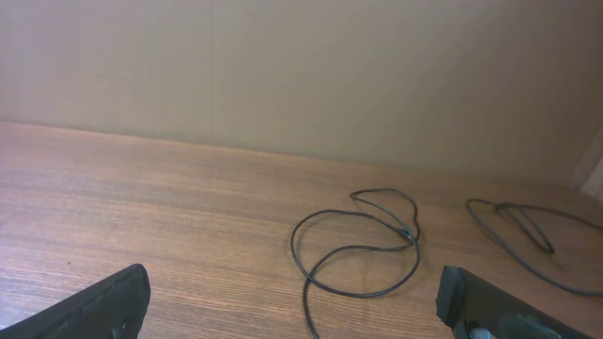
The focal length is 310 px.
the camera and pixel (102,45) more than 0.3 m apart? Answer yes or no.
yes
